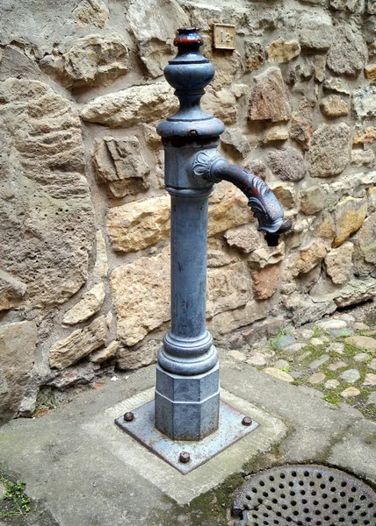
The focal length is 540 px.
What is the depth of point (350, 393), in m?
2.12
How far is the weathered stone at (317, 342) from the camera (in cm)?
251.8
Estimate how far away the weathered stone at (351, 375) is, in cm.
223.8
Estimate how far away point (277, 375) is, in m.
2.24
